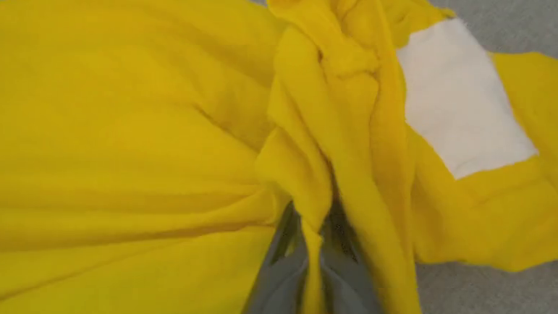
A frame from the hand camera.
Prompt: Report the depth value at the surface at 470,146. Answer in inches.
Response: 4.8 inches

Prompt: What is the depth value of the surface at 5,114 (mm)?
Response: 167 millimetres

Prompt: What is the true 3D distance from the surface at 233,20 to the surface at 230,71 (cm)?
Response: 2.9 centimetres

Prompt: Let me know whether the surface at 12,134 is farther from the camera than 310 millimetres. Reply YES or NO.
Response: NO

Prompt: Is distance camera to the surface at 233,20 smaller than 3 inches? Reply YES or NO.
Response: NO

